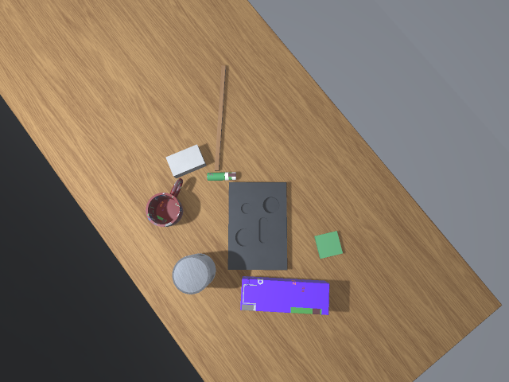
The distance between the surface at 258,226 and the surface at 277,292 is 14.8 centimetres.
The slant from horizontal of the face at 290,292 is 0 deg.
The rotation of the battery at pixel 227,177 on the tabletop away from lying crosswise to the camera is 1 deg.
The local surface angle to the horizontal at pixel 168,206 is 0 deg.
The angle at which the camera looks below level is 82 deg.
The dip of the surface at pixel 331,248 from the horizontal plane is 0 deg.
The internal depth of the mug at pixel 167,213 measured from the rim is 5.3 centimetres.
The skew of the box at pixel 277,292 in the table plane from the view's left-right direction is 3 deg.
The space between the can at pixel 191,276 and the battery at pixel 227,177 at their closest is 16.4 centimetres.
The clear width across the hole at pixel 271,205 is 3.7 centimetres.
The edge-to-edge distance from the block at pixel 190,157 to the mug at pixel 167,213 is 1.1 centimetres.
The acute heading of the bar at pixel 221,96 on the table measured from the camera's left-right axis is 87 deg.
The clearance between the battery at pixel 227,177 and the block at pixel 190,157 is 1.8 centimetres.
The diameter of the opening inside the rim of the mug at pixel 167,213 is 6.3 centimetres.
